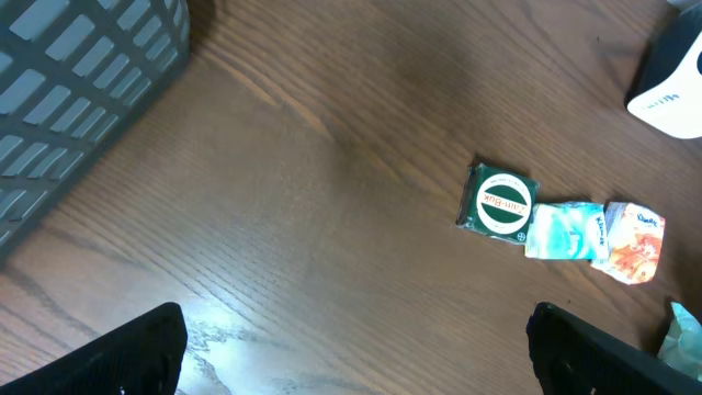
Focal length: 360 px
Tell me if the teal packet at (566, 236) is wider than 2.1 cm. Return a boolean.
True

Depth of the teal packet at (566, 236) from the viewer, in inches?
Roughly 13.1 in from the viewpoint.

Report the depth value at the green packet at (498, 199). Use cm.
33.0 cm from the camera.

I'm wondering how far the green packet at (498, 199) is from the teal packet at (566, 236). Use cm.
Somewhere around 7.4 cm.

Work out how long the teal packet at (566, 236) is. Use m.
That's around 0.075 m.

